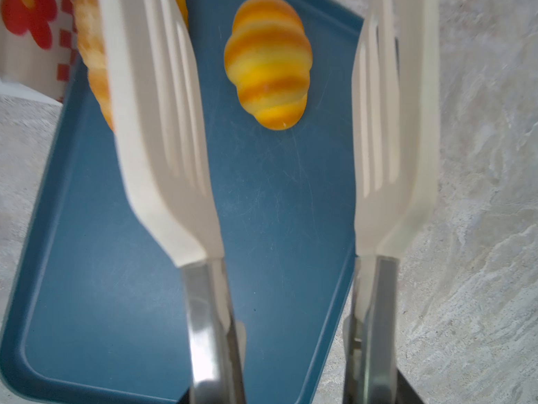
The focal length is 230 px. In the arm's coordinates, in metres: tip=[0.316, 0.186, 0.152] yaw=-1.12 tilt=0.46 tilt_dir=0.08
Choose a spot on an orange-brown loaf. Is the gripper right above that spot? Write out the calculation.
Orange-brown loaf: at (86, 6)
Going straight down, the gripper lands at: (268, 267)
Offset right in the picture: about -0.116 m
Offset up in the picture: about 0.172 m
Picture right, in the arm's axes = (cos(yaw), sin(yaw)) = (cos(-1.12), sin(-1.12)) = (0.436, -0.900)
Picture up, in the arm's axes = (-sin(yaw), cos(yaw)) = (0.900, 0.436)
Move = offset right * picture right + offset up * picture up = -0.116 * (0.436, -0.900) + 0.172 * (0.900, 0.436) = (0.104, 0.179) m
Goal = tip + move = (0.316, 0.186) + (0.104, 0.179) = (0.420, 0.365) m
Distance to move = sqrt(0.104^2 + 0.179^2) = 0.207 m
Lined up (within 0.02 m)? 0.207 >= 0.02, so no
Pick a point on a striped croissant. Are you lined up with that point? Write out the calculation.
Striped croissant: at (269, 49)
Going straight down, the gripper lands at: (268, 267)
Offset right in the picture: about -0.003 m
Offset up in the picture: about 0.156 m
Picture right, in the arm's axes = (cos(yaw), sin(yaw)) = (cos(-1.12), sin(-1.12)) = (0.436, -0.900)
Picture up, in the arm's axes = (-sin(yaw), cos(yaw)) = (0.900, 0.436)
Move = offset right * picture right + offset up * picture up = -0.003 * (0.436, -0.900) + 0.156 * (0.900, 0.436) = (0.139, 0.071) m
Goal = tip + move = (0.316, 0.186) + (0.139, 0.071) = (0.455, 0.257) m
Distance to move = sqrt(0.139^2 + 0.071^2) = 0.156 m
Lined up (within 0.02 m)? 0.156 >= 0.02, so no
